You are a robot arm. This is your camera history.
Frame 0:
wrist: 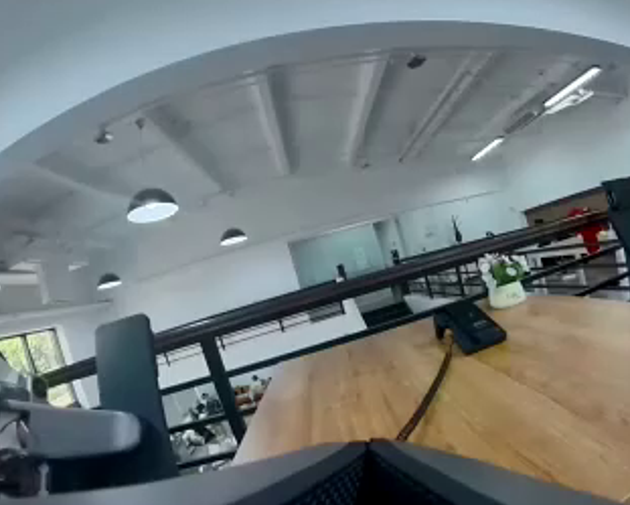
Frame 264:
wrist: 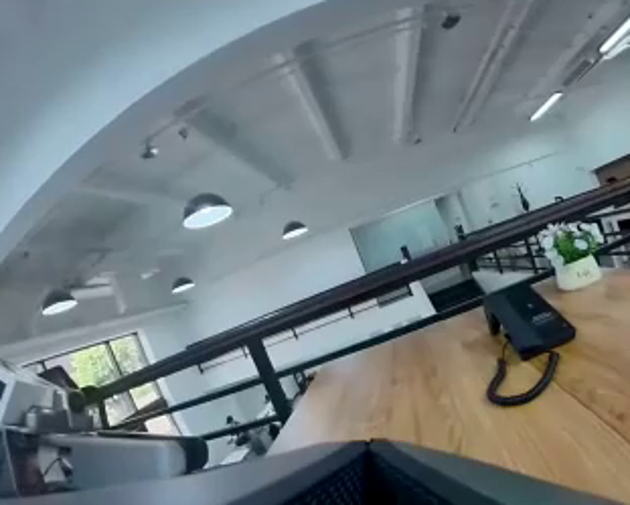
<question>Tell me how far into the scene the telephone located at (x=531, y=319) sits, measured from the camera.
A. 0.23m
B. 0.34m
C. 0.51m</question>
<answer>C</answer>
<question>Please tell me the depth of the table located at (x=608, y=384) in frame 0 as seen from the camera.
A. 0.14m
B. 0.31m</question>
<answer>B</answer>
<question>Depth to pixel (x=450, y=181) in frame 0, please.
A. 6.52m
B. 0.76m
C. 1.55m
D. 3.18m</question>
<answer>A</answer>
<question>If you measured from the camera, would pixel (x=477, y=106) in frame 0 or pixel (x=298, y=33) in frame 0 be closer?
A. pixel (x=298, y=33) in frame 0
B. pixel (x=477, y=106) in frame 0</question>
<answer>A</answer>
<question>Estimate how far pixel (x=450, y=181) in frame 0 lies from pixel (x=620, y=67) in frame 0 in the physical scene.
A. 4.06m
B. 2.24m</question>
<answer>A</answer>
